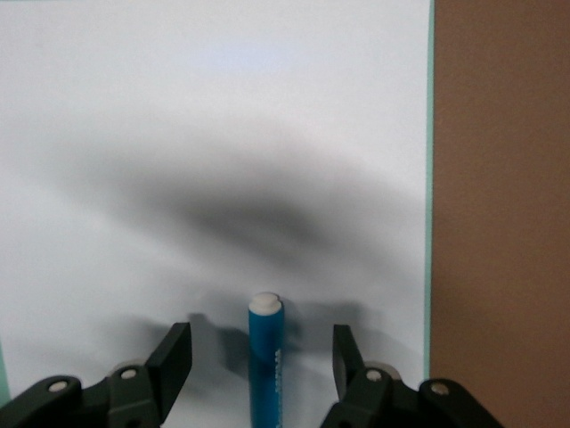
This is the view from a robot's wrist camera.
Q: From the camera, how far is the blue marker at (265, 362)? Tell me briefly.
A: The blue marker at (265, 362) sits about 6.2 inches away.
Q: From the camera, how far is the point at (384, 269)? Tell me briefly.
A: The point at (384, 269) sits about 6.6 inches away.
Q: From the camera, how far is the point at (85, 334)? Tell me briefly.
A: The point at (85, 334) sits about 6.6 inches away.
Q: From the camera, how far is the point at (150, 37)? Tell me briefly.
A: The point at (150, 37) sits about 5.9 inches away.
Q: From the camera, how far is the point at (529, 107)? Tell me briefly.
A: The point at (529, 107) sits about 6.3 inches away.
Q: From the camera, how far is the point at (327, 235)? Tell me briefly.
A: The point at (327, 235) sits about 6.5 inches away.
